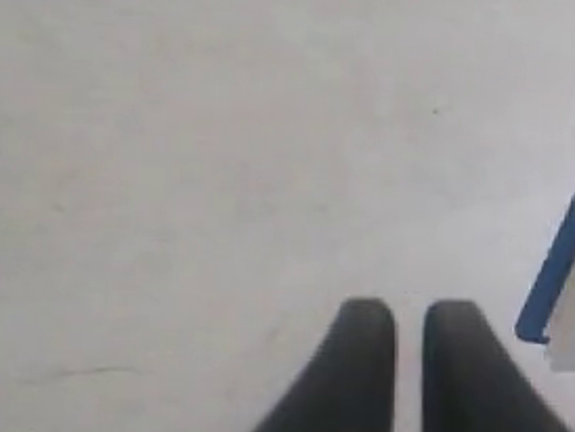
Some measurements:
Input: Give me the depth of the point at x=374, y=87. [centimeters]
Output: Around 39.1 cm.
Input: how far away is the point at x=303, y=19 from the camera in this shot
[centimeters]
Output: Around 38.3 cm.
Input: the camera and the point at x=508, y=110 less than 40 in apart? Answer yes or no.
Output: Yes.
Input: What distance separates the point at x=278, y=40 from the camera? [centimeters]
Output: Around 37.2 cm.
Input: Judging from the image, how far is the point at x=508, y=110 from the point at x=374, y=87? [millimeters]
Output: Around 74 mm.
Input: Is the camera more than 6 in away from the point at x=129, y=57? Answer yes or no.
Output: Yes.
